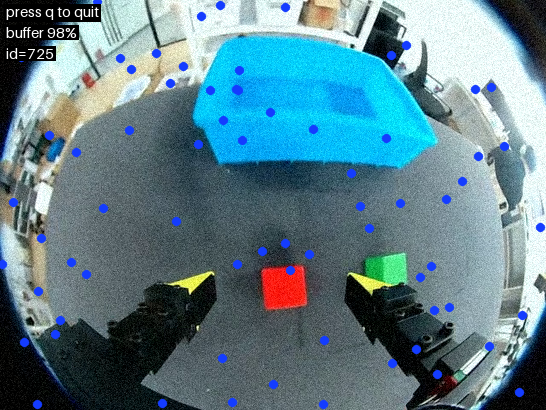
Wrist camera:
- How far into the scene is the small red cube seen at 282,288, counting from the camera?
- Maybe 4.6 inches.
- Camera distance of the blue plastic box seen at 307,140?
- It's 5.6 inches away.
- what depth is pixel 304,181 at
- Somewhere near 6.8 inches.
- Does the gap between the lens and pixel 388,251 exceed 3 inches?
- Yes.
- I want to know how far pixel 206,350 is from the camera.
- Looks like 4.6 inches.
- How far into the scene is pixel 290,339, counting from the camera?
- Close to 5.1 inches.
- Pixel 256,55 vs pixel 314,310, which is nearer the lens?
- Pixel 314,310, I think.
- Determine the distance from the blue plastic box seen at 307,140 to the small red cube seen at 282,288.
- I get 4.6 inches.
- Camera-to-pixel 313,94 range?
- About 8.3 inches from the camera.
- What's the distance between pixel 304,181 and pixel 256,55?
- Roughly 7.3 inches.
